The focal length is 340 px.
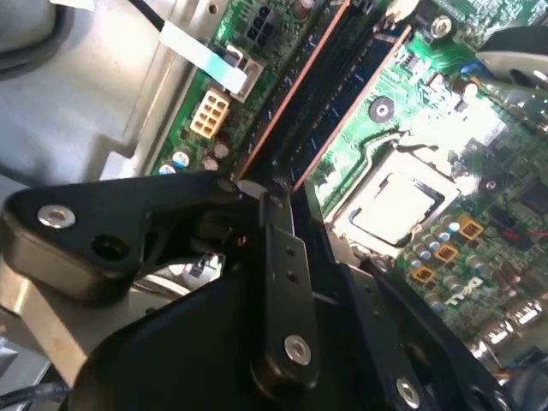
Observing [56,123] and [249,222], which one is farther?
[56,123]

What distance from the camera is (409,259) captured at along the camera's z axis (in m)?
0.20

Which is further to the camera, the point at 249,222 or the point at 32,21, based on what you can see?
the point at 32,21

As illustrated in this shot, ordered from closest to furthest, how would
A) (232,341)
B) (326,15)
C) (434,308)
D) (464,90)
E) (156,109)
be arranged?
(232,341), (326,15), (464,90), (156,109), (434,308)

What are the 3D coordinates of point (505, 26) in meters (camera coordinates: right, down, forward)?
(0.098, -0.075, 0.141)

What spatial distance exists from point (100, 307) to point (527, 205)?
21.1 centimetres

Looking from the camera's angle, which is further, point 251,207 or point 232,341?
point 251,207

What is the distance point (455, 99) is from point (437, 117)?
0.41 inches

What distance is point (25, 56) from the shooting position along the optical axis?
0.487 feet

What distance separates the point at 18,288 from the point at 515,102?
6.66 inches

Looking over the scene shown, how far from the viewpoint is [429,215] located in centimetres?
18.1

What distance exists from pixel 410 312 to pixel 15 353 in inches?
6.81

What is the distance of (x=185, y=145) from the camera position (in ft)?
0.53

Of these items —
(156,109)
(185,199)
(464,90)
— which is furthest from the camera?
(156,109)

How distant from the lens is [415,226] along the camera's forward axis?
184 millimetres

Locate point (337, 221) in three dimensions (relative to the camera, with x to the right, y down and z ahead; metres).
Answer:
(0.035, 0.009, 0.182)

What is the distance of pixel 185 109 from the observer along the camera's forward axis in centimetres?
15.5

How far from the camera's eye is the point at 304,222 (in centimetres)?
12.6

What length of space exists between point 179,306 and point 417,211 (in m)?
0.15

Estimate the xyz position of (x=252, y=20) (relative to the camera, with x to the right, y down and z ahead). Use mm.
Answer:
(-8, -75, 137)

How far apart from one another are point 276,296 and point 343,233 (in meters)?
0.12

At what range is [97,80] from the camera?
0.538 feet

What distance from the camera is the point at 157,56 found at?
6.24 inches
